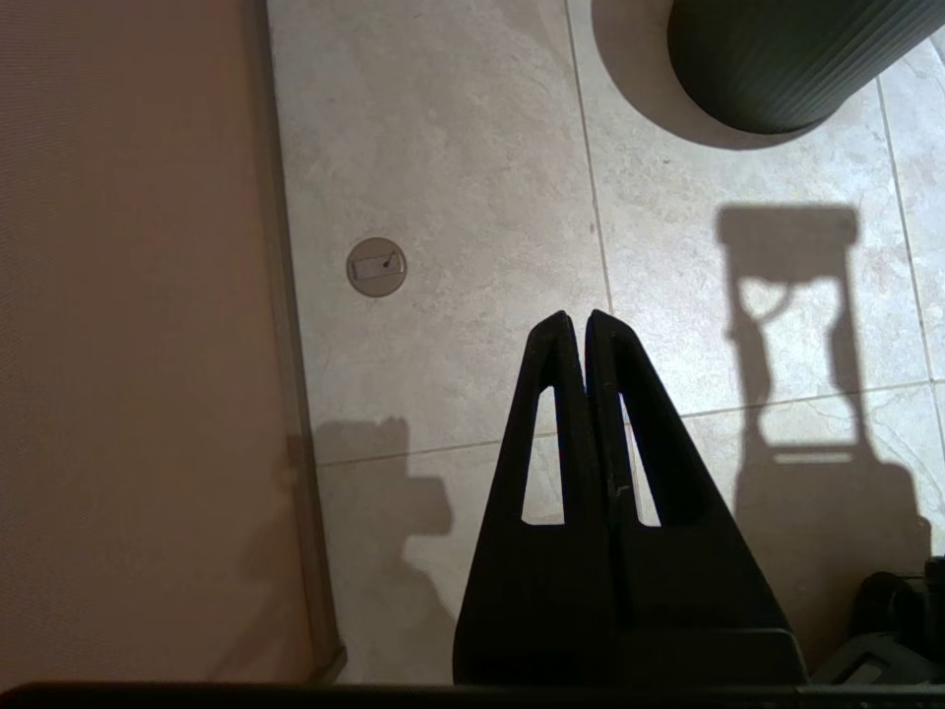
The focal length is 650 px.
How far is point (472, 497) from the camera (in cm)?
62.2
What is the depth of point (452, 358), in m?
0.63
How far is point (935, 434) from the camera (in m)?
0.62
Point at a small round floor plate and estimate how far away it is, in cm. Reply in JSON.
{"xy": [375, 262], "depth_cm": 63.0}
